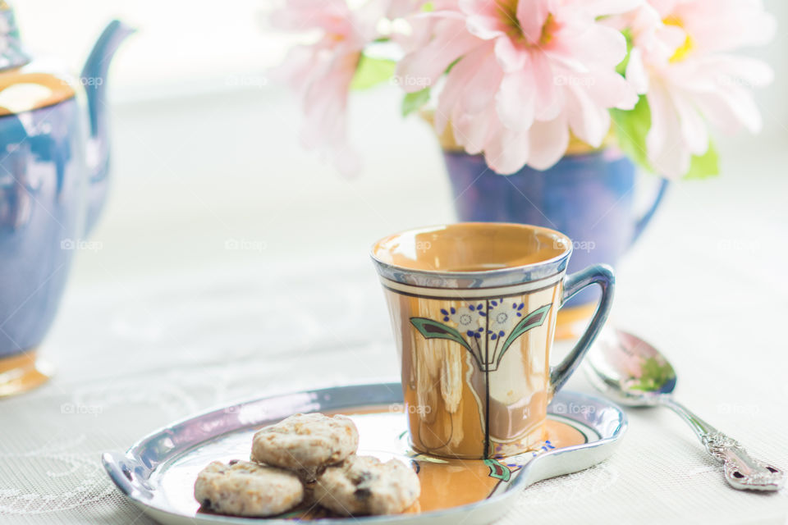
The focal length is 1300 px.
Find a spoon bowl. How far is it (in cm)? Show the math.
Location: (629, 369)
Edge pixels: (593, 348), (671, 393)
Apparent size = sqrt((671 - 593)**2 + (393 - 348)**2) = 90 px
Actual size ~ 3.9 cm
Distance = focal length * actual size / apparent size = 1300 * 3.9 / 90 = 56.3 cm
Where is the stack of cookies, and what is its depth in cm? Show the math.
Location: (308, 472)
Edge pixels: (198, 476), (414, 472)
Apparent size = sqrt((414 - 198)**2 + (476 - 472)**2) = 216 px
Actual size ~ 7.4 cm
Distance = focal length * actual size / apparent size = 1300 * 7.4 / 216 = 44.5 cm
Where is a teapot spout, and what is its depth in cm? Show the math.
Location: (99, 115)
Edge pixels: (89, 230), (109, 23)
Apparent size = sqrt((109 - 89)**2 + (230 - 23)**2) = 208 px
Actual size ~ 10.3 cm
Distance = focal length * actual size / apparent size = 1300 * 10.3 / 208 = 64.4 cm
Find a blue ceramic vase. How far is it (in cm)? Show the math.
Location: (560, 205)
Edge pixels: (450, 177), (645, 226)
Apparent size = sqrt((645 - 450)**2 + (226 - 177)**2) = 201 px
Actual size ~ 9.4 cm
Distance = focal length * actual size / apparent size = 1300 * 9.4 / 201 = 60.8 cm
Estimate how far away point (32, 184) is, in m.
0.582
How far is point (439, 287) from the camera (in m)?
0.465
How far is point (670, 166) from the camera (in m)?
0.577
